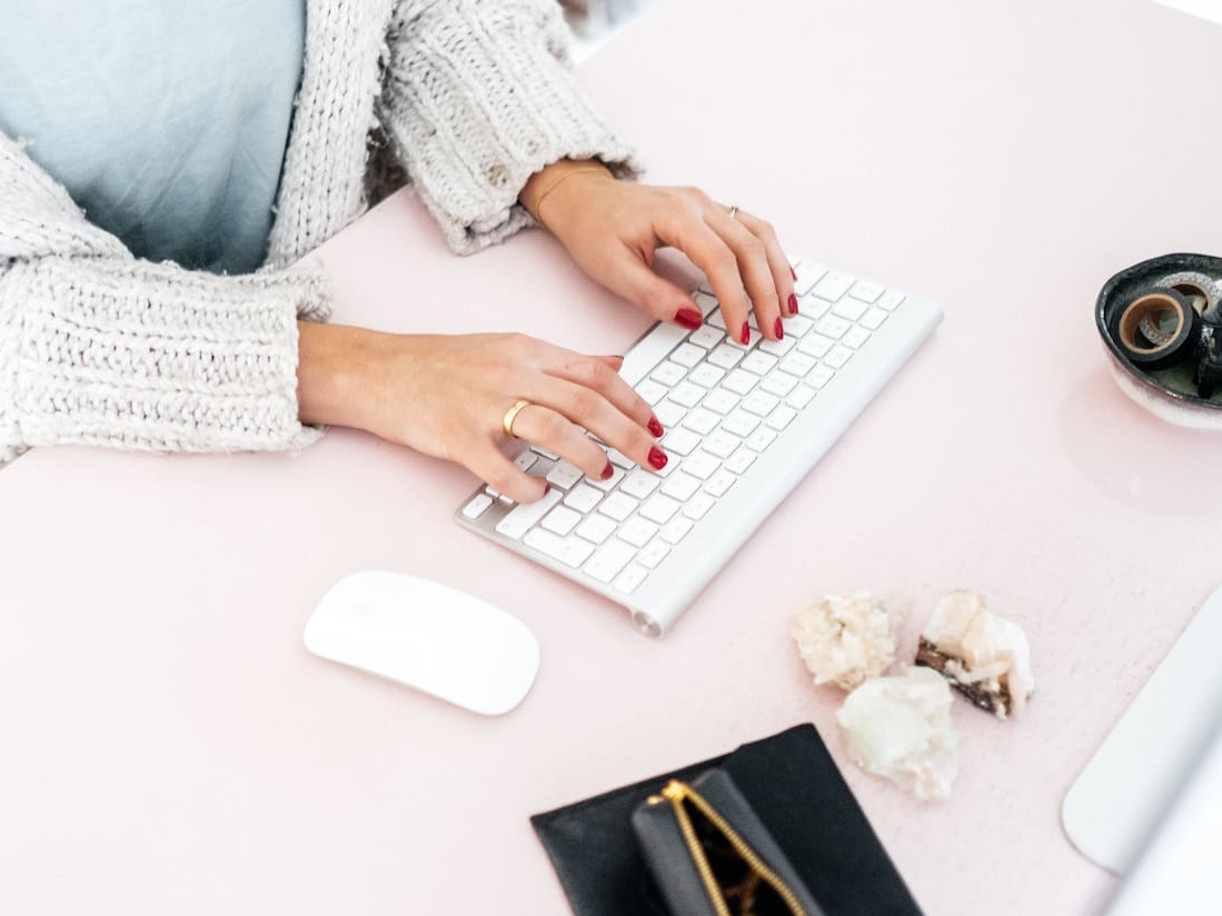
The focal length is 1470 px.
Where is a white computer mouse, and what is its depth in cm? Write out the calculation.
Pixel: (427, 638)
Opposite edges: (316, 605), (536, 671)
Span in pixels = √((536 - 316)² + (671 - 605)²) = 230 px
Actual span ≈ 10.6 cm
Distance from the camera = focal length × actual span / span in pixels = 1470 × 10.6 / 230 = 67.7 cm
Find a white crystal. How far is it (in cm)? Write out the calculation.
Pixel: (982, 648)
Opposite edges: (940, 600), (1027, 699)
Span in pixels = √((1027 - 940)² + (699 - 600)²) = 132 px
Actual span ≈ 5.9 cm
Distance from the camera = focal length × actual span / span in pixels = 1470 × 5.9 / 132 = 65.7 cm
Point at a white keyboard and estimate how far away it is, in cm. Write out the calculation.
Pixel: (711, 444)
Opposite edges: (553, 569), (903, 294)
Span in pixels = √((903 - 553)² + (569 - 294)²) = 445 px
Actual span ≈ 22.8 cm
Distance from the camera = focal length × actual span / span in pixels = 1470 × 22.8 / 445 = 75.3 cm
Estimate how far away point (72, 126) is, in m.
0.866
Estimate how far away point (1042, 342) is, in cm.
79.7
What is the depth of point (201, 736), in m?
0.667
